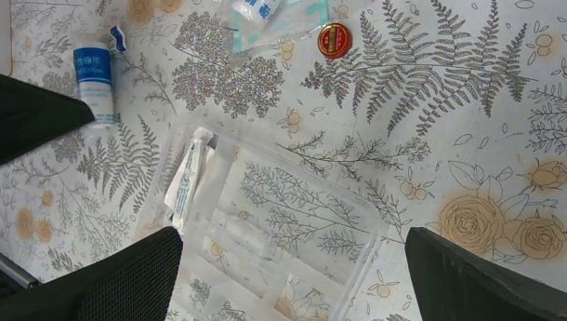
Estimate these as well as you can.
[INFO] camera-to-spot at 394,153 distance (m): 0.29
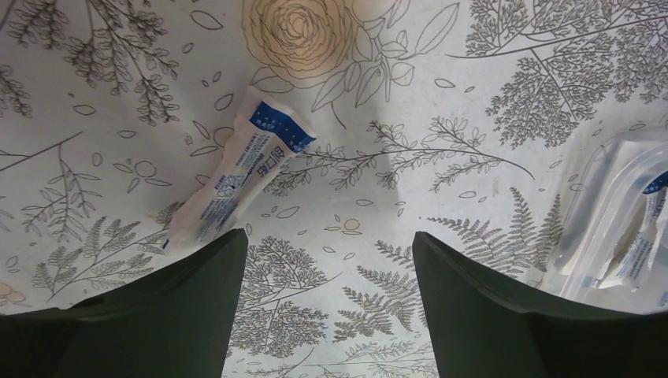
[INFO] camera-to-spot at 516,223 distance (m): 0.18
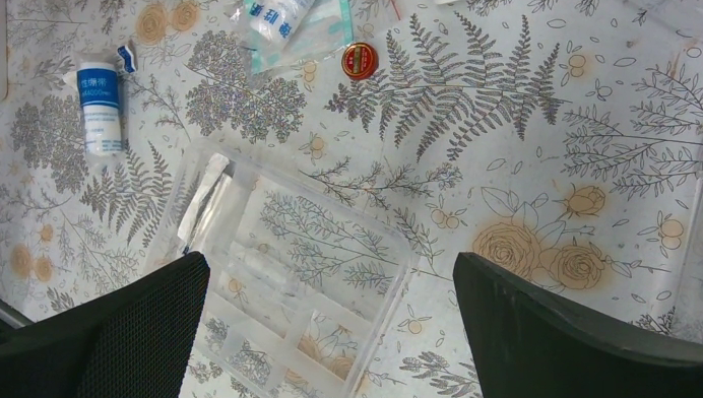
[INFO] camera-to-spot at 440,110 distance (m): 0.30
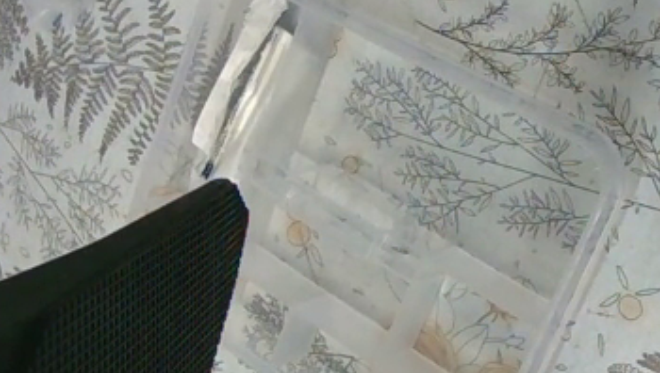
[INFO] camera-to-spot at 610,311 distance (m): 0.30
